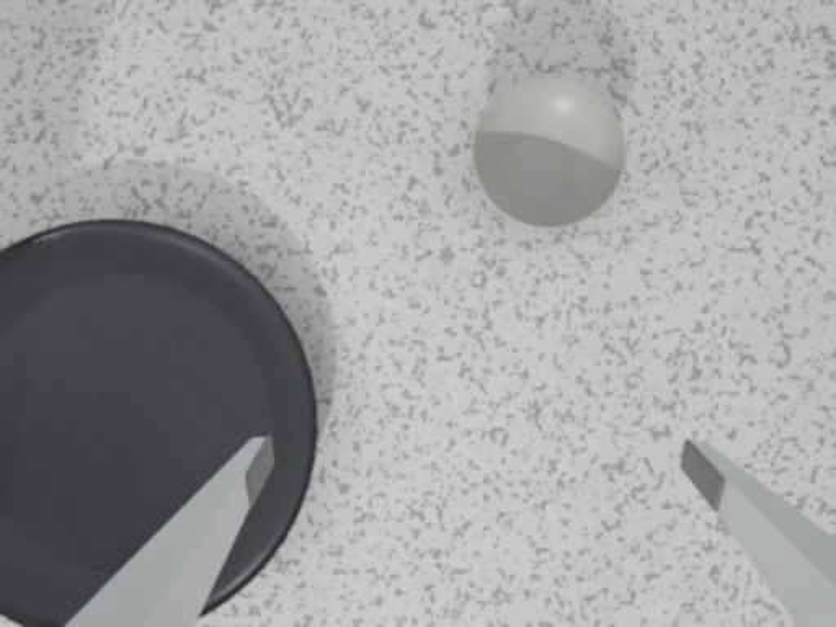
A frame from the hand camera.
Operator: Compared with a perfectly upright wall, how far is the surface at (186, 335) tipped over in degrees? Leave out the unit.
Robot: 90
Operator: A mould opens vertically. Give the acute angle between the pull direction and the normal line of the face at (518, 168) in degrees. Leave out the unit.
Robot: 0
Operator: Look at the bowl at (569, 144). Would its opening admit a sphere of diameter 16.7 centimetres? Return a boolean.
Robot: false
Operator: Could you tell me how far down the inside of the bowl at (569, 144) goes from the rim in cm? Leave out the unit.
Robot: 2.9
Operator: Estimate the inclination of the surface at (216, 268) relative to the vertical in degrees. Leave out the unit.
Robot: 68
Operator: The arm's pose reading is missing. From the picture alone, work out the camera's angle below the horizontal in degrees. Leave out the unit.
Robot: 88
